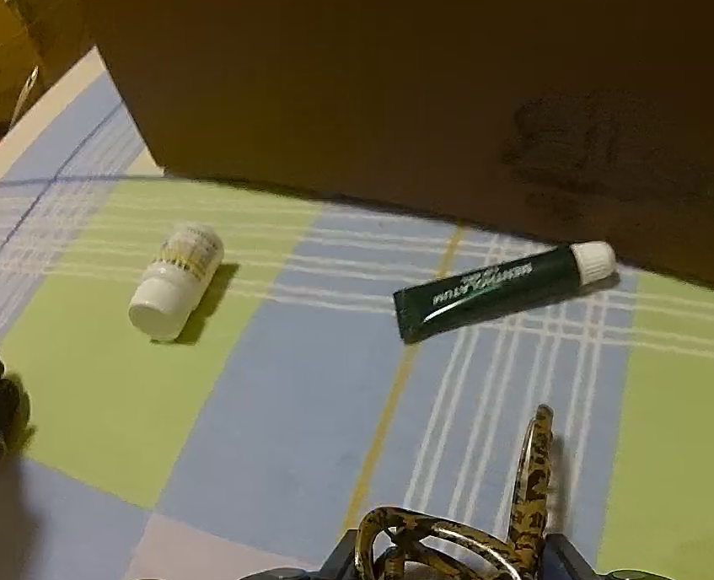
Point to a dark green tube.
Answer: (x=500, y=292)
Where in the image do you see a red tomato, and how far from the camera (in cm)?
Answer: This photo doesn't show any red tomato.
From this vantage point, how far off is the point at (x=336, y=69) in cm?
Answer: 23.0 cm.
